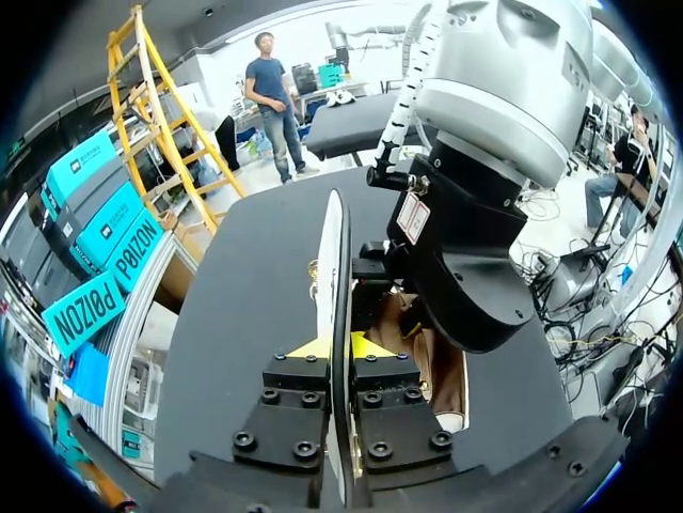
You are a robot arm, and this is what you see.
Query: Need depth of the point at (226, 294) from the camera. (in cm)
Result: 43.5 cm.
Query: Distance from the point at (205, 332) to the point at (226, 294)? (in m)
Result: 0.097 m.
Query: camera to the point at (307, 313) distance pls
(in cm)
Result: 36.4 cm.
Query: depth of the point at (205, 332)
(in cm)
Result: 37.5 cm.
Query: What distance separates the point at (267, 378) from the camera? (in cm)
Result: 7.5 cm.
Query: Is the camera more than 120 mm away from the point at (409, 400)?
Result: No.
